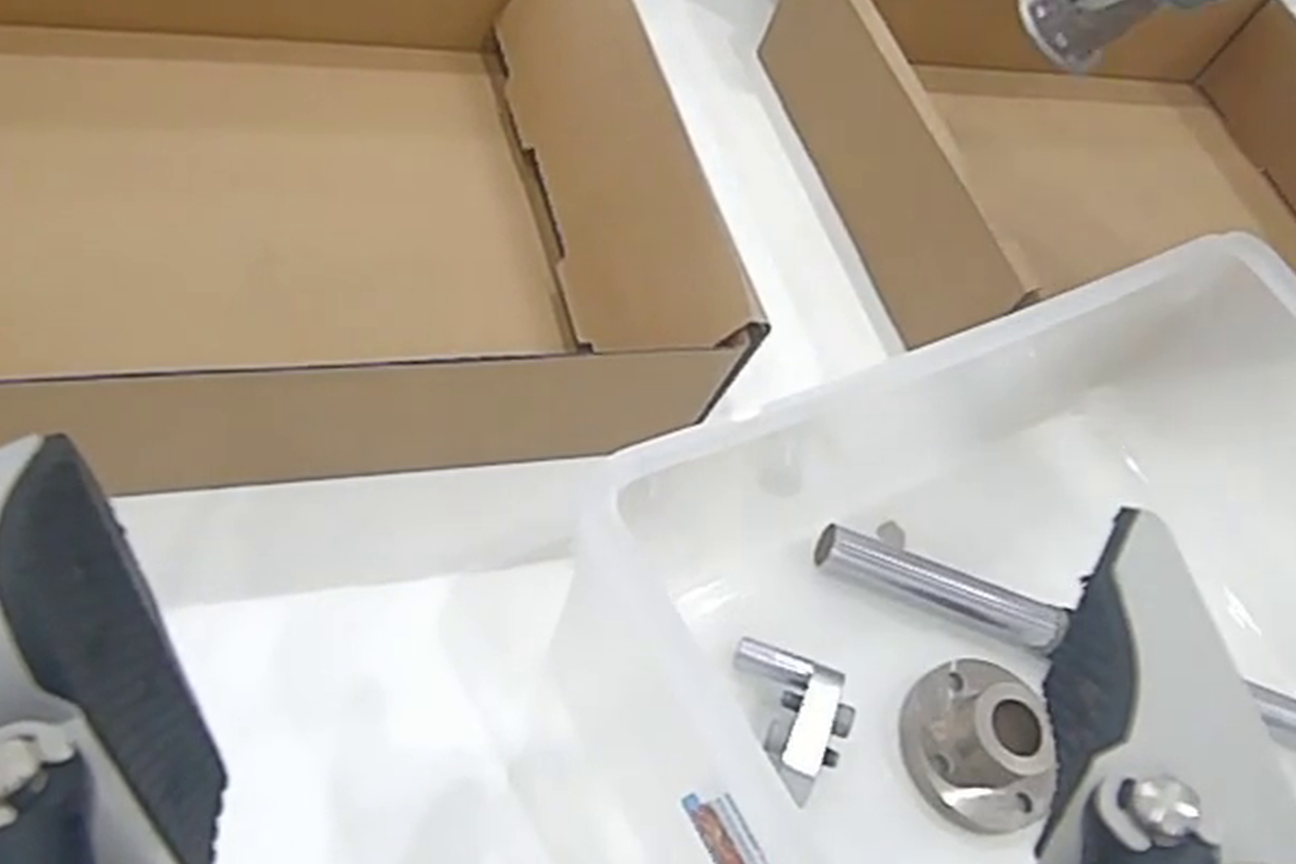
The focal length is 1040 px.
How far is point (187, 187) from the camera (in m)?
0.373
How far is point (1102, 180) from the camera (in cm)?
53.8
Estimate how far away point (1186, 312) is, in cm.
39.2
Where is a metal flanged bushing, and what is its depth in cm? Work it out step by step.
Position in the image: (976, 724)
Opposite edges: (956, 662), (999, 832)
Span in the image = sqrt((999 - 956)**2 + (832 - 662)**2) = 175 px
True span ~ 5.4 cm
Distance = focal length * true span / span in the image = 1040 * 5.4 / 175 = 32.1 cm
